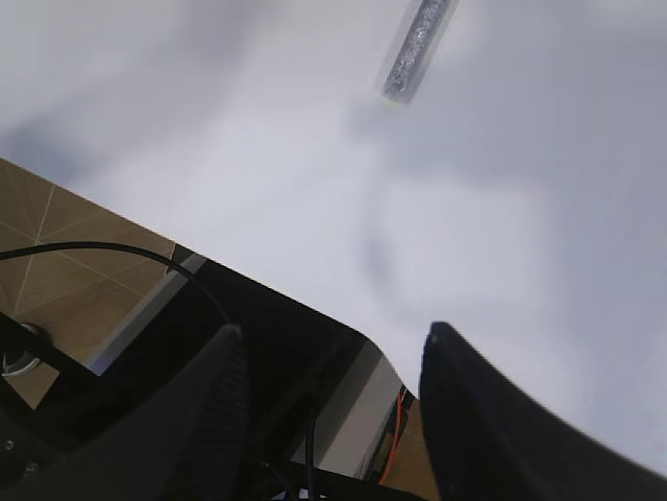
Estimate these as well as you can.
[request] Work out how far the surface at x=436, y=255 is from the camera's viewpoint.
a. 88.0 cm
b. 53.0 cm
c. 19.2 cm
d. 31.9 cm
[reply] d.
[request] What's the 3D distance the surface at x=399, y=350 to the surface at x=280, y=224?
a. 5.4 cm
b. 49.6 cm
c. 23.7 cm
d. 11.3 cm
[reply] d.
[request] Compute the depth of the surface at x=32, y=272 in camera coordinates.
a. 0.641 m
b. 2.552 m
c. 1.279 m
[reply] c.
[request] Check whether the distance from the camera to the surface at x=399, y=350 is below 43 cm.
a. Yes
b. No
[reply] a.
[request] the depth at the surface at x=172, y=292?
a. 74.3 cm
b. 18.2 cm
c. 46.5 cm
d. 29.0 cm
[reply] a.
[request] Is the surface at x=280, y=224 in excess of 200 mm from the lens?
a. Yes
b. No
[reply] a.
